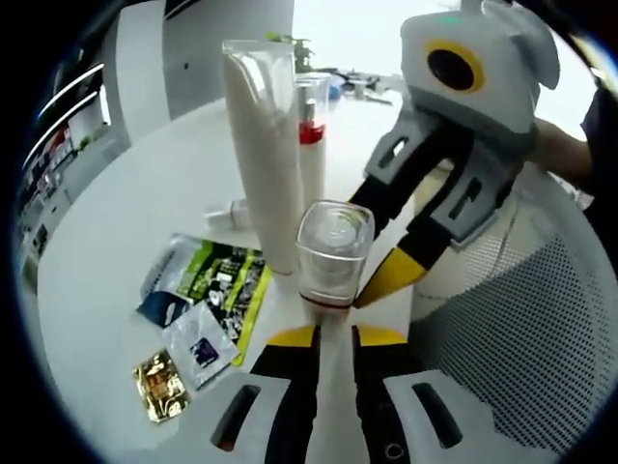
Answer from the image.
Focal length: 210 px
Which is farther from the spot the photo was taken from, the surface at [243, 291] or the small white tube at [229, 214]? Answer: small white tube at [229, 214]
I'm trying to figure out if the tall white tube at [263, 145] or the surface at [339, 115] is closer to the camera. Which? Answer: tall white tube at [263, 145]
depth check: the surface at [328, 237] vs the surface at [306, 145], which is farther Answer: surface at [306, 145]
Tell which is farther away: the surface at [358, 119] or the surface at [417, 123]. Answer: surface at [358, 119]
